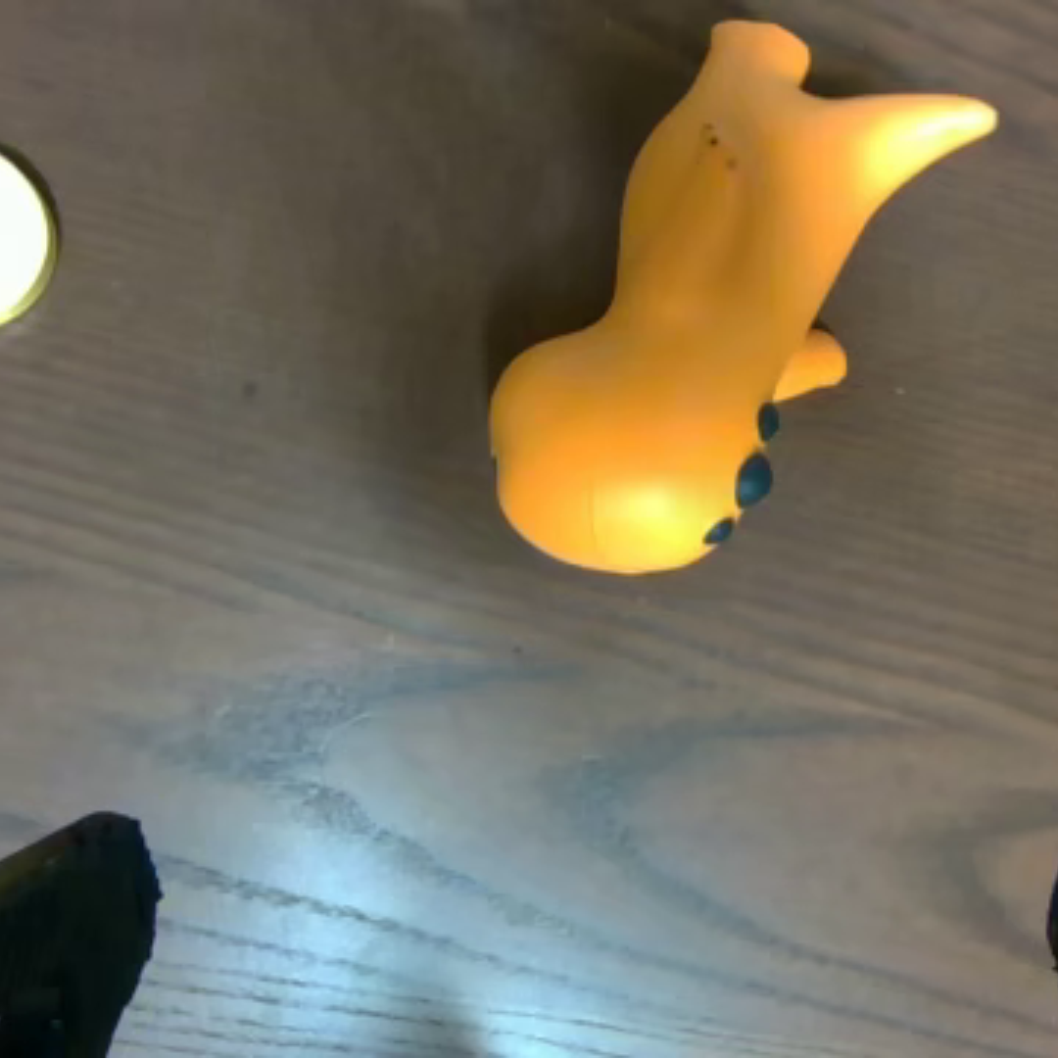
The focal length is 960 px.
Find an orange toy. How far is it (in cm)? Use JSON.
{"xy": [630, 407], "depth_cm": 21.4}
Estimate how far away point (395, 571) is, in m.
0.269
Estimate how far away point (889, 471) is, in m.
0.287
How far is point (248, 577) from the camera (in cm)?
26.4
